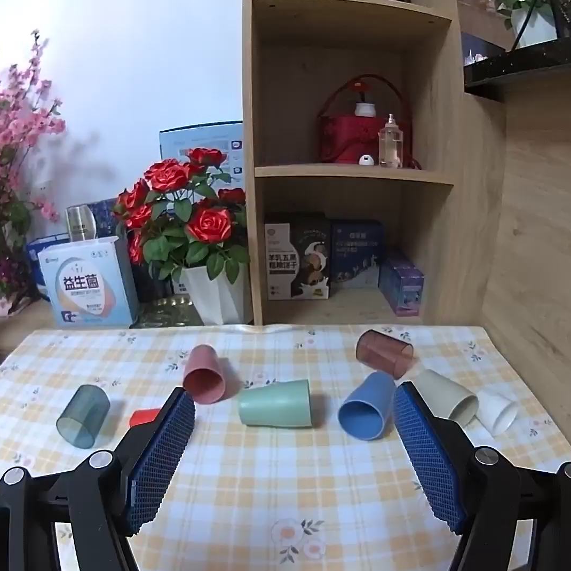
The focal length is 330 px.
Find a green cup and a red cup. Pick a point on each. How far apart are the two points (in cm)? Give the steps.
Green cup: pixel (279, 404), depth ≈ 45.4 cm
Red cup: pixel (386, 354), depth ≈ 56.6 cm
Gap across the image ≈ 19.3 cm
Depth gap = 56.6 - 45.4 = 11.2 cm
Straight-line distance = √(gap across the image² + depth gap²) = √(19.3² + 11.2²) = 22.3 cm
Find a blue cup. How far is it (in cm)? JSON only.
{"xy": [371, 397], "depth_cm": 44.1}
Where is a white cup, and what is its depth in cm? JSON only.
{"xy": [496, 412], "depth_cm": 41.5}
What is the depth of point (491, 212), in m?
0.608
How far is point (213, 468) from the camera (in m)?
0.409
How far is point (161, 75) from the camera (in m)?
0.758
